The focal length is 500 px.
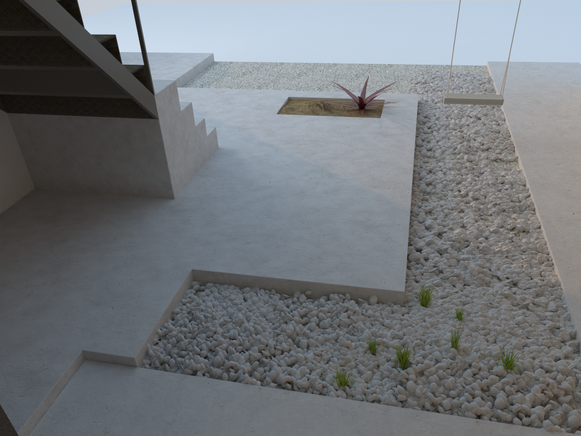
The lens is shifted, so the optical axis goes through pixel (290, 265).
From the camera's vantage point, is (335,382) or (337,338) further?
(337,338)

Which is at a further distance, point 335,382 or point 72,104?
point 72,104

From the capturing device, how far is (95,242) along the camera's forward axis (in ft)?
10.3

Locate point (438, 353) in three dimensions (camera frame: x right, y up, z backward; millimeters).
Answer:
(685, -406, -2312)

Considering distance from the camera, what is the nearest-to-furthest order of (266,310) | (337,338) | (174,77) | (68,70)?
(337,338) → (266,310) → (68,70) → (174,77)

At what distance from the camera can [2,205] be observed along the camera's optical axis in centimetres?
351

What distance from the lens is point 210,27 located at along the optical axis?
12.6m

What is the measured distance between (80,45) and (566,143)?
3.79 metres

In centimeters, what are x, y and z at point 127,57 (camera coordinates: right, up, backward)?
(-231, 295, -712)

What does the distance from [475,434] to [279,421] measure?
78 centimetres

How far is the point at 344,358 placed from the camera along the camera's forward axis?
7.69ft

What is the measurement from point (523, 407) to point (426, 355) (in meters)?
0.47

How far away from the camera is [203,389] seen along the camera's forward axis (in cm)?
222

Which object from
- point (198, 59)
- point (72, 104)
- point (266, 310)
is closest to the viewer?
point (266, 310)

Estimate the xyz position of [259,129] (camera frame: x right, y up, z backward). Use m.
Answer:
(-0.28, 1.25, -4.61)

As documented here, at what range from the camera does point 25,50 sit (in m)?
2.60

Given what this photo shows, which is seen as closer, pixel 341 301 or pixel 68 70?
pixel 341 301

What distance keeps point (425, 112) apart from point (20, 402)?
4374 millimetres

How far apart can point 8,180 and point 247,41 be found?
8.78 metres

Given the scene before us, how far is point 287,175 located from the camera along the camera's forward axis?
12.5 feet

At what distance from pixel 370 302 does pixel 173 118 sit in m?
1.88

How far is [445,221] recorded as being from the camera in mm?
3388

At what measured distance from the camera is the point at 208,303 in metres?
2.70
